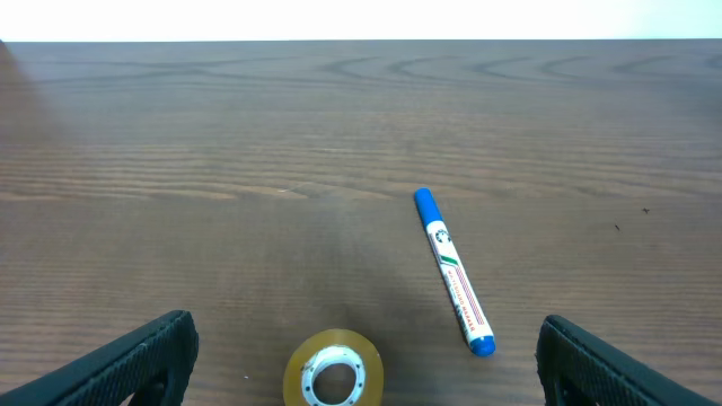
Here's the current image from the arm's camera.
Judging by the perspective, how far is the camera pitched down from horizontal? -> 46 degrees
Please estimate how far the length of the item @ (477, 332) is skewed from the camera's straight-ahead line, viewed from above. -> 9 degrees
